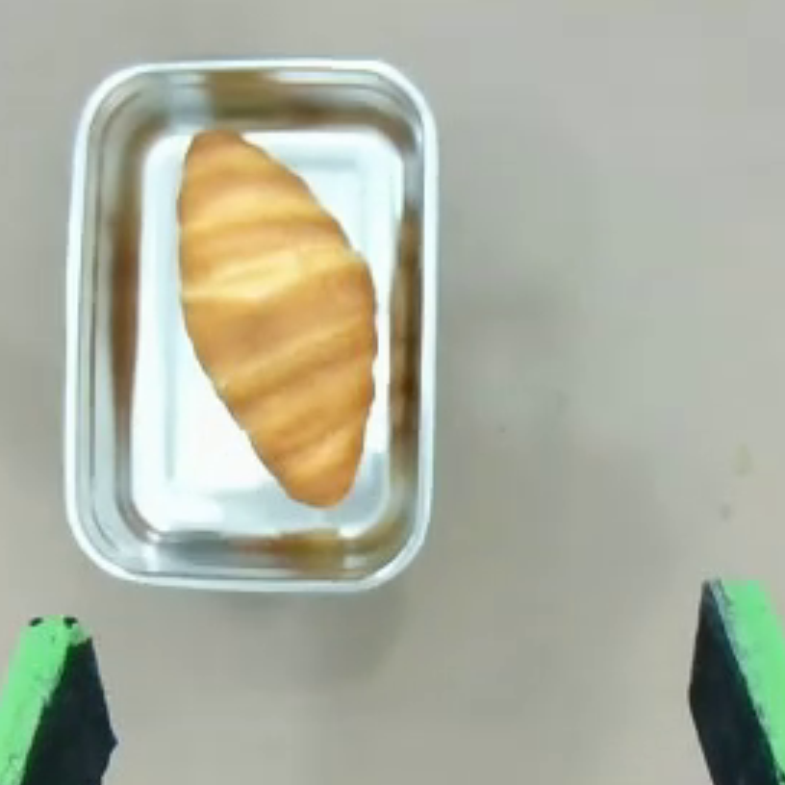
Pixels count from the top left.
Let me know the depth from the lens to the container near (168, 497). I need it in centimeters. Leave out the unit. 41.0
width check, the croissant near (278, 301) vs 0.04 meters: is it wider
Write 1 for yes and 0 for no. 1
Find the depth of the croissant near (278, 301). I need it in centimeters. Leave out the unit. 35.9
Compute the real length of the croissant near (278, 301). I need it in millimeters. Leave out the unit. 125
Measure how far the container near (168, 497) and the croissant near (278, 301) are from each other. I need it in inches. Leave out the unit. 4.0
